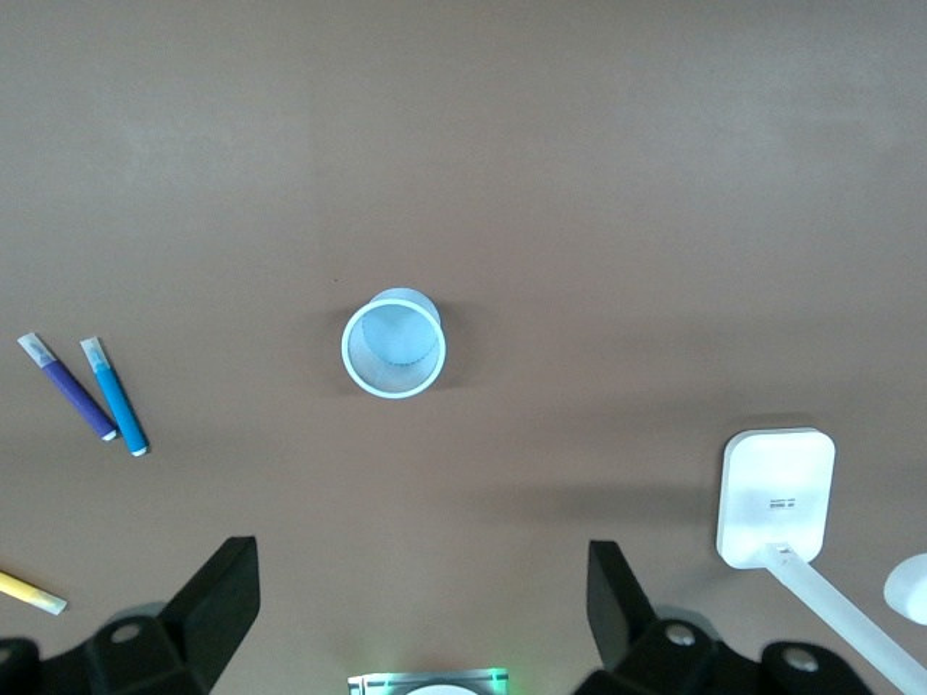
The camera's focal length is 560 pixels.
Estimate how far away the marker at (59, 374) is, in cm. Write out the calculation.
Real size ≈ 13.5 cm
Opposite edges: (25, 335), (113, 438)
Size in pixels = √((113 - 25)² + (438 - 335)²) = 135 px
Distance = focal length · real size / size in pixels = 560 · 13.5 / 135 = 56.0 cm
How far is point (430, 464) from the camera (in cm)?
62.2
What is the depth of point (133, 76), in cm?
51.9
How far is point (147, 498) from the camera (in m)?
0.621
